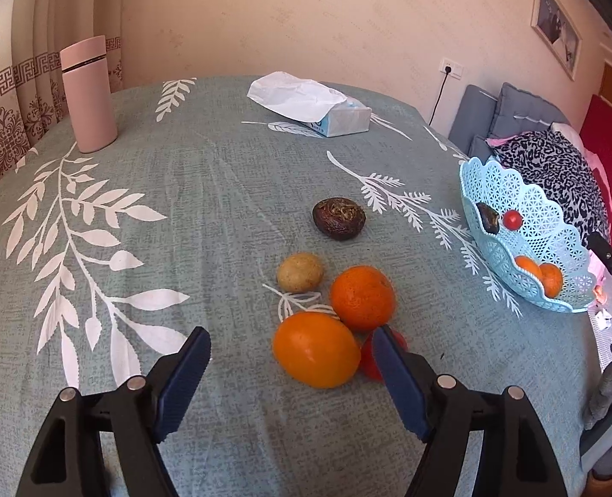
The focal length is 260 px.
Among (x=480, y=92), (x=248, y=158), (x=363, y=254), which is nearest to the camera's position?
(x=363, y=254)

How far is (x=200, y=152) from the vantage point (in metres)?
0.257

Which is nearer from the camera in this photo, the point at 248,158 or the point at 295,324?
the point at 295,324

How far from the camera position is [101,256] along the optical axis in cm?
15.3

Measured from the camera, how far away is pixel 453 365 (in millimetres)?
144

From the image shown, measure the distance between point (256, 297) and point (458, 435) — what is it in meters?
0.133

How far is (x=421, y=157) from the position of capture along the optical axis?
353 millimetres

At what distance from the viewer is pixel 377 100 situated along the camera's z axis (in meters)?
0.475

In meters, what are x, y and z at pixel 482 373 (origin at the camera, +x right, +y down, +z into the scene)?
(0.127, 0.086, 0.140)

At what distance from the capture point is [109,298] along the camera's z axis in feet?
0.437

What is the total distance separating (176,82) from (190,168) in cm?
30.4

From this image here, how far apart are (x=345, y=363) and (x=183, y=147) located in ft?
0.894

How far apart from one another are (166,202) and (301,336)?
0.546ft

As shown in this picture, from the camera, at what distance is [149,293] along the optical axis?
14.4 centimetres

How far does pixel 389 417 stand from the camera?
0.384ft

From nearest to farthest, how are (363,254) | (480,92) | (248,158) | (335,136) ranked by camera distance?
(363,254), (248,158), (335,136), (480,92)

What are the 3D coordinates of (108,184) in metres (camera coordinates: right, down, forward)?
(-0.197, -0.067, 0.205)

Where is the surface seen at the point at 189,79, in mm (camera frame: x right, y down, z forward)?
(-218, -329, 393)

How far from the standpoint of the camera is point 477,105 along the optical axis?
1.109m

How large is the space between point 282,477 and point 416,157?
394mm

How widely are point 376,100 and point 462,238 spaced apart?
1.245 feet

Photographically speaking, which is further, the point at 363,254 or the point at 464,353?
the point at 363,254

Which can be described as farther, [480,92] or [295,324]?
[480,92]
